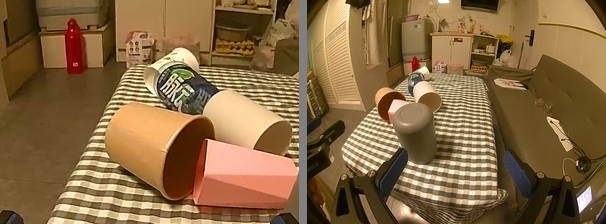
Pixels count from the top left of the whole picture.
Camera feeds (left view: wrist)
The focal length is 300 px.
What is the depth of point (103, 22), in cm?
206.8
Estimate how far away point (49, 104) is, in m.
1.638
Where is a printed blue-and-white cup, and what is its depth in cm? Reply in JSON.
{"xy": [181, 86], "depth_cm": 40.7}
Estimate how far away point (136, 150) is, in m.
0.285
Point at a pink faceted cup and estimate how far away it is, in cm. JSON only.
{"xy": [242, 179], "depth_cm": 25.6}
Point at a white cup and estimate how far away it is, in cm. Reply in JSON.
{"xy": [247, 120], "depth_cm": 32.1}
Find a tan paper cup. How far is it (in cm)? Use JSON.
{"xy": [157, 149], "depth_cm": 26.4}
